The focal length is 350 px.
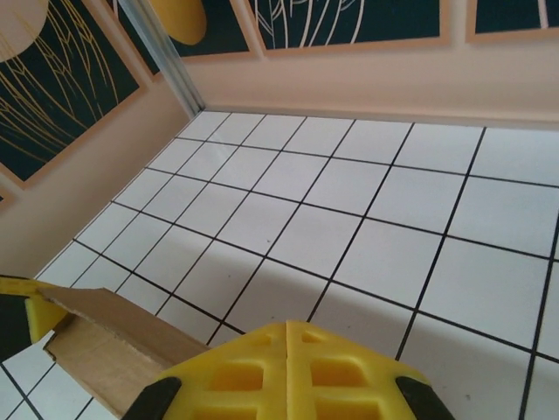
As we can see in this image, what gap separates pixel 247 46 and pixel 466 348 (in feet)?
1.998

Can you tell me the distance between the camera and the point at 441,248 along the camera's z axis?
385 millimetres

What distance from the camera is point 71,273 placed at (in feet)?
1.922

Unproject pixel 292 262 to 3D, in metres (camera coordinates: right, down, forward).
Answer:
(0.017, 0.063, 0.443)

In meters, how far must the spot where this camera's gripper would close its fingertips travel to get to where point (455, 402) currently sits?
0.276

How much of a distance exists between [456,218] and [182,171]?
1.612 feet

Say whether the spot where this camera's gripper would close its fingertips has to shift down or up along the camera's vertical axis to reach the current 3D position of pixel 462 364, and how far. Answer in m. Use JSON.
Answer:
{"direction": "down", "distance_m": 0.100}

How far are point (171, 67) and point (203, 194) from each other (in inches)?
14.72

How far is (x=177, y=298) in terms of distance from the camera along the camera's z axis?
1.536ft

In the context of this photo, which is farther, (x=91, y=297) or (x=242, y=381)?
(x=91, y=297)

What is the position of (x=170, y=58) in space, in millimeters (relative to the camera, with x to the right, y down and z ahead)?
(-247, -353, 780)

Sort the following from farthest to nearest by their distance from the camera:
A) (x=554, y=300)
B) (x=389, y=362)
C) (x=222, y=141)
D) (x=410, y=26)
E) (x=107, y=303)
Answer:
(x=222, y=141)
(x=410, y=26)
(x=554, y=300)
(x=107, y=303)
(x=389, y=362)

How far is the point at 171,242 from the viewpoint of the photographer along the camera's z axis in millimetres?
549

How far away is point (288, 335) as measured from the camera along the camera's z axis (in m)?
0.080

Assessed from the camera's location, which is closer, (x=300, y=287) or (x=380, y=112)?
(x=300, y=287)

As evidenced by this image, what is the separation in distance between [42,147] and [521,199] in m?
0.768

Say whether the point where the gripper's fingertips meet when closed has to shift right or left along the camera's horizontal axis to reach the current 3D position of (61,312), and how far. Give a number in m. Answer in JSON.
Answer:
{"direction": "left", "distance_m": 0.171}

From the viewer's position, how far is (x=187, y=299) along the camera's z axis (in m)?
0.462

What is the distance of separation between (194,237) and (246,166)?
6.33 inches

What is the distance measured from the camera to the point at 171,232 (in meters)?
0.566

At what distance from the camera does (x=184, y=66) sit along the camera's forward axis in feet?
2.636

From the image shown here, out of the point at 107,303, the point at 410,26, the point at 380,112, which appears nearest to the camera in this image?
the point at 107,303

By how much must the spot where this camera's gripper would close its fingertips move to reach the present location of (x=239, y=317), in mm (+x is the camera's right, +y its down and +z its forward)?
(-50, 91, 324)

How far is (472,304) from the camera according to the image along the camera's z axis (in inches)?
13.22

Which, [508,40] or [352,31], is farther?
[352,31]

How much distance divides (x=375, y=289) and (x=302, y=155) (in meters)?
0.277

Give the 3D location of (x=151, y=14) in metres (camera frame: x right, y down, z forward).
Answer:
(-0.268, -0.417, 0.717)
